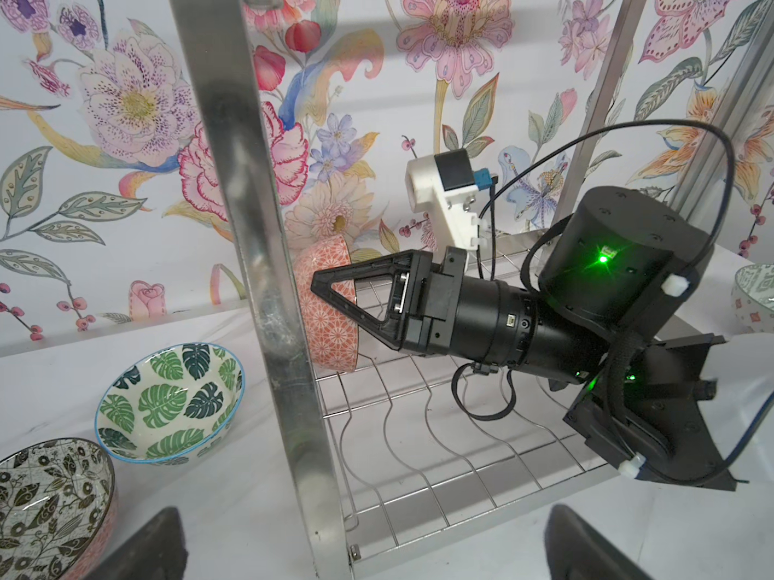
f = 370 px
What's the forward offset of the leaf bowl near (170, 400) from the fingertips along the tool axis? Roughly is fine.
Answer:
0.23 m
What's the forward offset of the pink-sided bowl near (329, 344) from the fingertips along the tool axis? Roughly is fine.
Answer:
0.19 m
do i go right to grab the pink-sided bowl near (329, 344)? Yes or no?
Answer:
no
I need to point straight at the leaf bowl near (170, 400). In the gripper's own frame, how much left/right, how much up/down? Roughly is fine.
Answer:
0.19 m to the left, then 0.14 m down
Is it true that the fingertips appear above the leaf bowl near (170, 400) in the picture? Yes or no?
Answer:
no
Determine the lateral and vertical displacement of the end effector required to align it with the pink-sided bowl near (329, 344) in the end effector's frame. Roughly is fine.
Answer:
0.03 m to the left, then 0.06 m down
